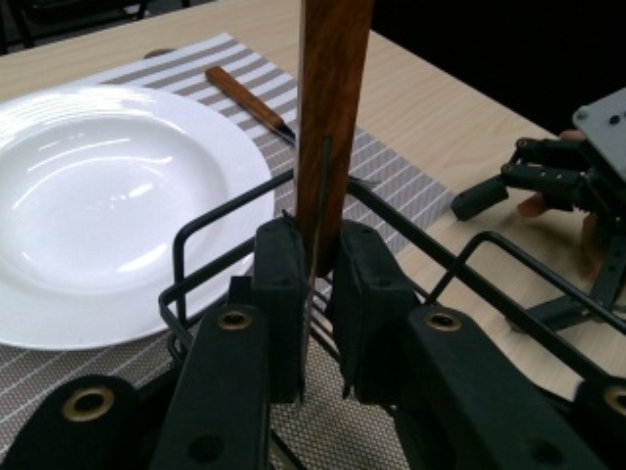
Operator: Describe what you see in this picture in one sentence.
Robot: A black gripper holds a wooden-handled utensil over a black wire rack, beside a white plate on a striped placemat, with another wooden-handled utensil lying nearby and a second black gripper at the right.
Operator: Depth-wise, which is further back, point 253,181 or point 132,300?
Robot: Looks like point 253,181.
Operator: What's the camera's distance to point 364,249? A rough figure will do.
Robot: About 93 mm from the camera.
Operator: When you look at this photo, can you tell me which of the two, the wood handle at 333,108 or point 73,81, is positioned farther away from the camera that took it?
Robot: My answer is point 73,81.
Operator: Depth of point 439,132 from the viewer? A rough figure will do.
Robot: 406 mm or so.
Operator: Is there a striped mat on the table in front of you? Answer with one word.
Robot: Yes
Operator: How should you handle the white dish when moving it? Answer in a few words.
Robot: Gently, keeping it level.
